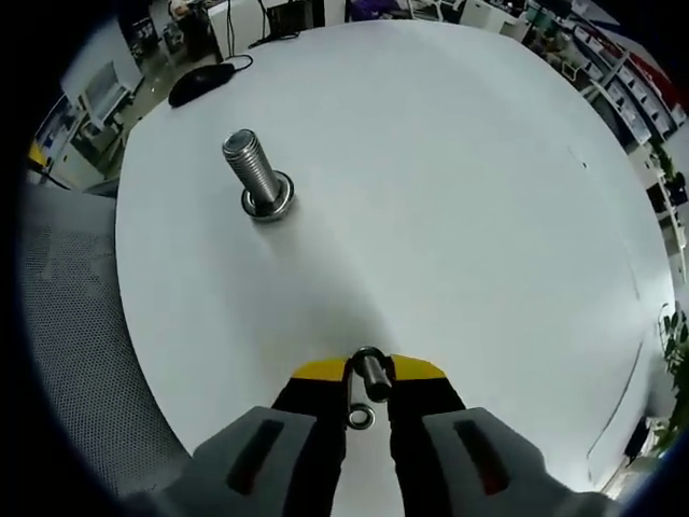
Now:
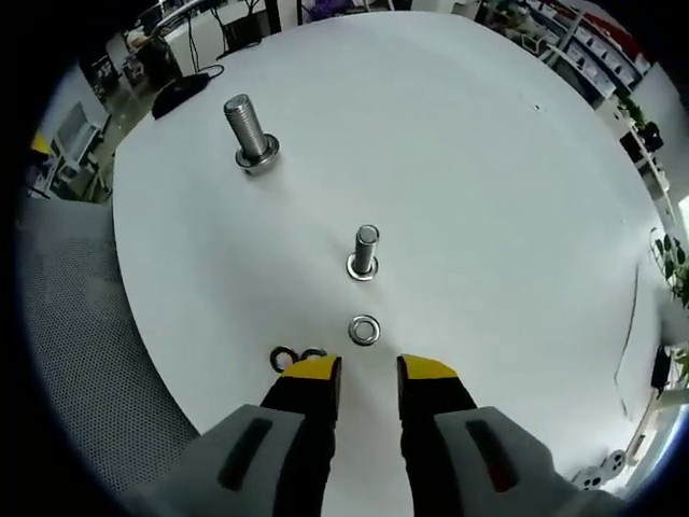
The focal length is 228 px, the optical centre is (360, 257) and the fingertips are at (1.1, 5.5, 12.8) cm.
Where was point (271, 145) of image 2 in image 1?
[285, 188]
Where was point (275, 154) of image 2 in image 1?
[288, 201]
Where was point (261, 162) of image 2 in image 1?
[270, 212]
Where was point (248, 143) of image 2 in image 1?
[255, 187]
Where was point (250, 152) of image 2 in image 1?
[258, 197]
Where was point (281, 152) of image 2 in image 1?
[297, 195]
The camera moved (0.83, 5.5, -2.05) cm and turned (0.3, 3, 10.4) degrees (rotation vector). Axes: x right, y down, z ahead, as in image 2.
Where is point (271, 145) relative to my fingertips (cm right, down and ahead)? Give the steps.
In image 1: (285, 188)
Lens distortion: too large to triangulate
Depth ≈ 15.3 cm
Right of the camera ≈ -6.9 cm
Down from the camera ≈ -8.7 cm
From the fingertips = (right, down, depth) - fingertips = (-6.9, -8.7, 15.3) - (1.1, 5.5, 12.8) = (-8.0, -14.2, 2.5) cm
Between the fingers? no
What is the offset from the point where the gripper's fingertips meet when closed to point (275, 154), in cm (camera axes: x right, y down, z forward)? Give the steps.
In image 1: (288, 201)
Lens distortion: too large to triangulate
Depth ≈ 15.4 cm
Right of the camera ≈ -6.6 cm
Down from the camera ≈ -7.9 cm
From the fingertips = (right, down, depth) - fingertips = (-6.6, -7.9, 15.4) - (1.1, 5.5, 12.8) = (-7.7, -13.4, 2.6) cm
Between the fingers? no
